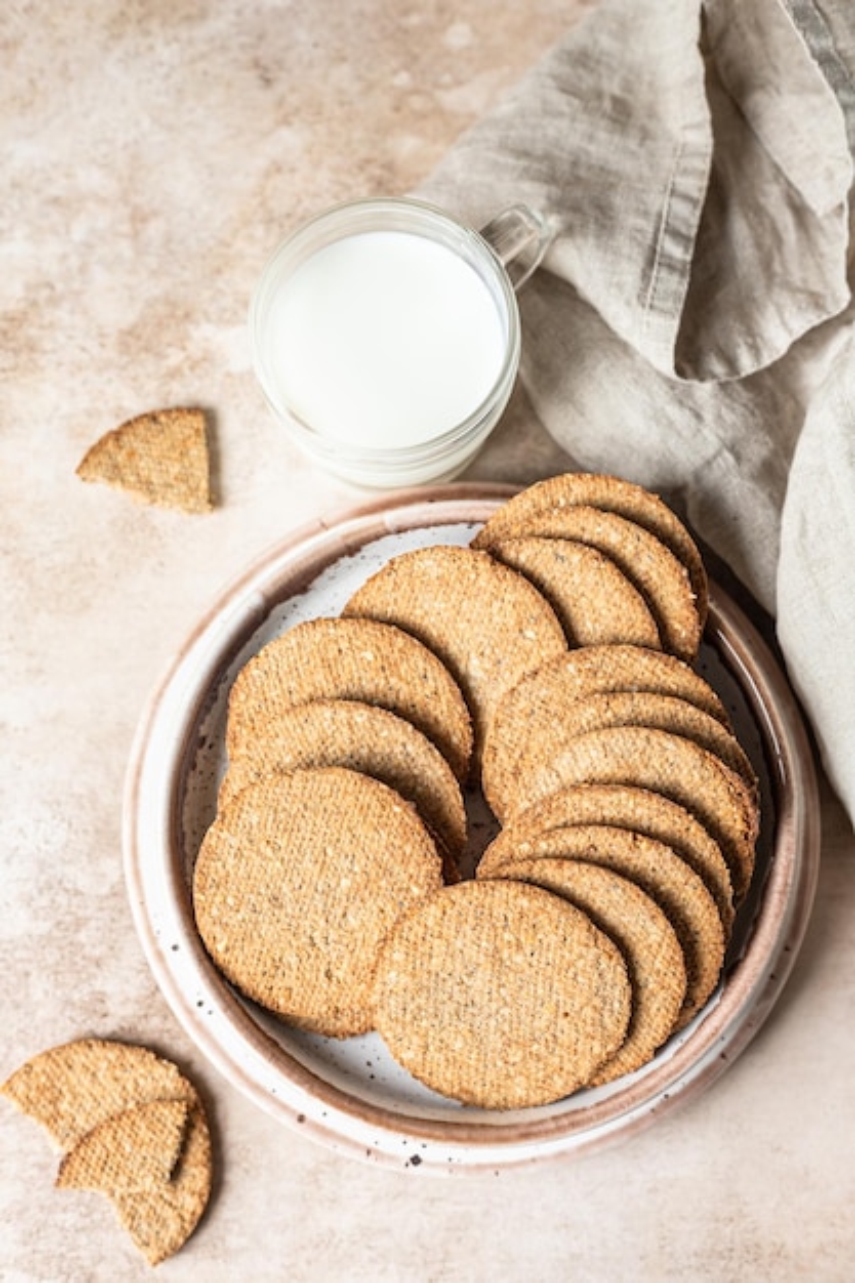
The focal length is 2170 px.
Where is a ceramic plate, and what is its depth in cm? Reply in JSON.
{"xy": [357, 1064], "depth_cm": 65.2}
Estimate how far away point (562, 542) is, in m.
0.650
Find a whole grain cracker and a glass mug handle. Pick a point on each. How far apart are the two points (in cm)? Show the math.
Whole grain cracker: at (310, 890), depth ≈ 63.5 cm
Glass mug handle: at (517, 240), depth ≈ 67.4 cm
Difference across the image ≈ 20.7 cm
Depth difference = 67.4 - 63.5 = 3.9 cm
Total distance = √(difference across the image² + depth difference²) = √(20.7² + 3.9²) = 21.1 cm
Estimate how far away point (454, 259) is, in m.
0.672
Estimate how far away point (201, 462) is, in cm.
70.8
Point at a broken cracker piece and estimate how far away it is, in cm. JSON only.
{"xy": [156, 460], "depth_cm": 70.9}
